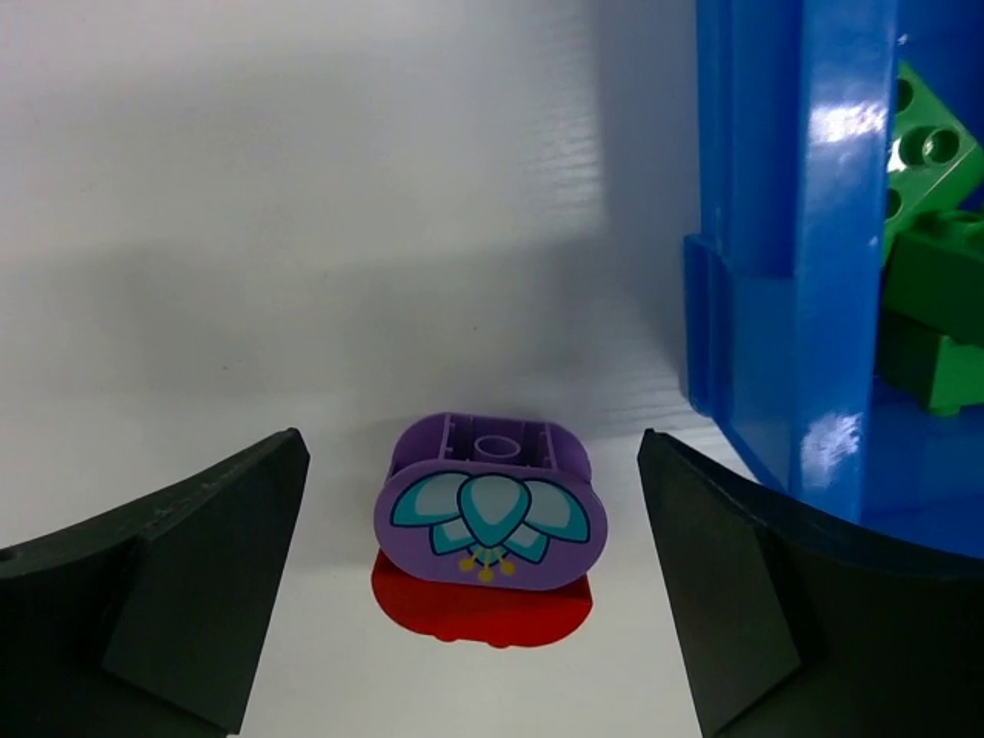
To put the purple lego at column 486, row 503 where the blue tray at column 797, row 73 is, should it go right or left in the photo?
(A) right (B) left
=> A
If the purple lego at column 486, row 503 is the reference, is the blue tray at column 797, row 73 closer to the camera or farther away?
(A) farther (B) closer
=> B
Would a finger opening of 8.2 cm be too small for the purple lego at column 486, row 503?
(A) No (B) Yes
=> A
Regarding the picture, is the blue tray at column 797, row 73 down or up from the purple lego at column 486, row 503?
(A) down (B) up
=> B
